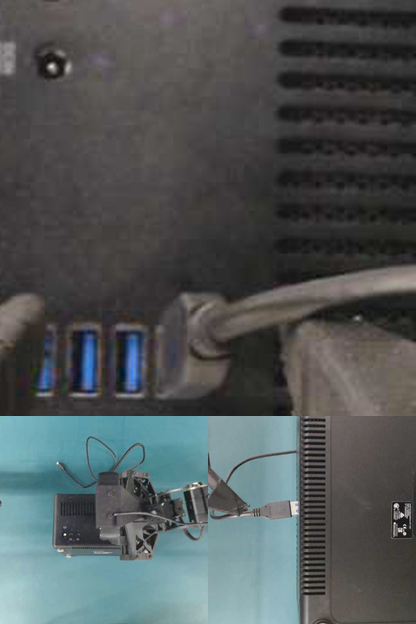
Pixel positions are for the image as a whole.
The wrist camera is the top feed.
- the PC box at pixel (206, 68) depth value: 23.4 cm.
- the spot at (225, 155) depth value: 23.1 cm.
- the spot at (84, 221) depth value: 22.6 cm.
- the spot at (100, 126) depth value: 23.0 cm.
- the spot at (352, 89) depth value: 24.0 cm.
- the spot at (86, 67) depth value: 23.1 cm.
